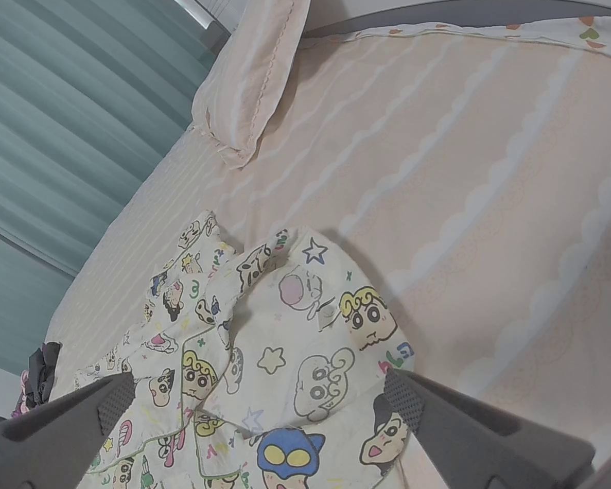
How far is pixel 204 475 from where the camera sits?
162 millimetres

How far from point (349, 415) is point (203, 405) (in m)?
0.156

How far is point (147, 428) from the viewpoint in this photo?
217 mm

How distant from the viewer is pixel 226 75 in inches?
17.19

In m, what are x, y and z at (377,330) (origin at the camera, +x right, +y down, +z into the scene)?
(0.043, 0.050, 0.154)

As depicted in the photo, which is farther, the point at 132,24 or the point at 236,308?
the point at 132,24

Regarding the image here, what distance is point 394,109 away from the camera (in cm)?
28.2

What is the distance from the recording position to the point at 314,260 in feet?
0.707

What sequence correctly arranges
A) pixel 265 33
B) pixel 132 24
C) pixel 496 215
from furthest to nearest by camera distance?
pixel 132 24 → pixel 265 33 → pixel 496 215

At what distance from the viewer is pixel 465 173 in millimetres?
196

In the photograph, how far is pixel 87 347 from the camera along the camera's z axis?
0.483m

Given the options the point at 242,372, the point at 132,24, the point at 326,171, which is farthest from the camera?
the point at 132,24

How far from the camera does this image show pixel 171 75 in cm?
120.0

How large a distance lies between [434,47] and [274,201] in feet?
0.976

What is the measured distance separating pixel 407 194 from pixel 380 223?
3.4cm

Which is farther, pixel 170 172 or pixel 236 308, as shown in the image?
pixel 170 172

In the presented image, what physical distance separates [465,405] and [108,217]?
1814 mm

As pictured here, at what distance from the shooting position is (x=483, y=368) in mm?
129

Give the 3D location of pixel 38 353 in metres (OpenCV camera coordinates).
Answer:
(-0.910, 0.395, 0.589)

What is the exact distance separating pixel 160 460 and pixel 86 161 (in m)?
1.605

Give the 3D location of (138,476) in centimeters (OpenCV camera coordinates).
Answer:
(-16.7, 25.7, 19.1)

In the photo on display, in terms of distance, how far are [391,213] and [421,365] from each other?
0.390ft

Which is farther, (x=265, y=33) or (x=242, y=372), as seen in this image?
(x=265, y=33)
